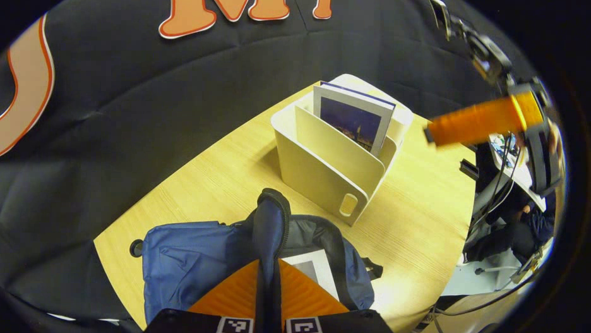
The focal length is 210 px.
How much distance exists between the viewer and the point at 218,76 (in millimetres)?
418

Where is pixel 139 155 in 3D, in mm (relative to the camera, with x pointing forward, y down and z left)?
(357, -35, 349)

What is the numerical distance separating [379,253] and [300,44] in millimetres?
741

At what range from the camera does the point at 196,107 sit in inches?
16.65

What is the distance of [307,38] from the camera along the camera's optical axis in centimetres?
59.9

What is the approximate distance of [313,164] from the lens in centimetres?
36.9

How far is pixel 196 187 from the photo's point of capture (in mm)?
486

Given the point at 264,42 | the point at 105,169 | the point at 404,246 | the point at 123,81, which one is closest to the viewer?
the point at 123,81

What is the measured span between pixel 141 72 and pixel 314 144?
0.41m

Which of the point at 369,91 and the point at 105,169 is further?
the point at 369,91

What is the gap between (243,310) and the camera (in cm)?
7.0

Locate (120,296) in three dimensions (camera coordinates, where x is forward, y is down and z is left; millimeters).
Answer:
(243, 353, 403)

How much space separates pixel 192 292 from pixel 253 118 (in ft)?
2.00

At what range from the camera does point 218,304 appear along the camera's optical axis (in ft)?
0.23

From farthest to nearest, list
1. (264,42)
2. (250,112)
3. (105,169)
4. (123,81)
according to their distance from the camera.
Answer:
(250,112) → (264,42) → (105,169) → (123,81)

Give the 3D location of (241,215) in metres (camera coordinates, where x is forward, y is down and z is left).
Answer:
(0.440, 0.129, 0.123)

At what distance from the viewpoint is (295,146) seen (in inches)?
14.56

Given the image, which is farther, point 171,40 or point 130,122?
point 130,122

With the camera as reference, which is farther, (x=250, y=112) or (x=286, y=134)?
(x=250, y=112)

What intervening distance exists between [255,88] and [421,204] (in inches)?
23.79

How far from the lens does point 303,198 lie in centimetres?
48.0

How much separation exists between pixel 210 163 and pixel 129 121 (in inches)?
11.19

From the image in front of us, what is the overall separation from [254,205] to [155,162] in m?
0.28
